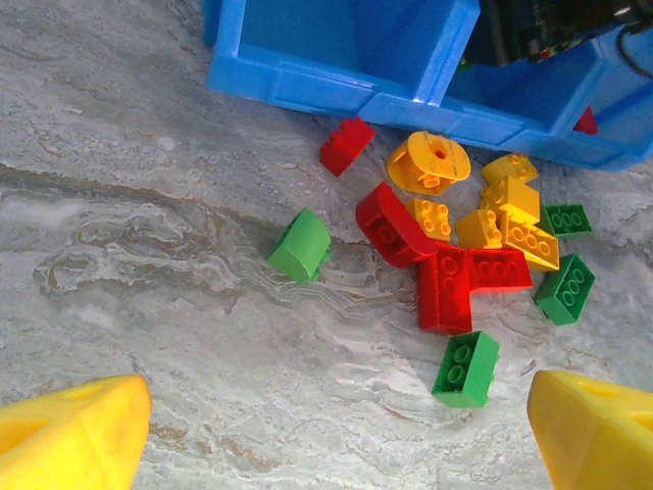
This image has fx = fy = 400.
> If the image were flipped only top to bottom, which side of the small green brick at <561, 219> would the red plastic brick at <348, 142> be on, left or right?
left
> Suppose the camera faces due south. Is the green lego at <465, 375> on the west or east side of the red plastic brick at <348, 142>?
west
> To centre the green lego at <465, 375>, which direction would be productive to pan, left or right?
right
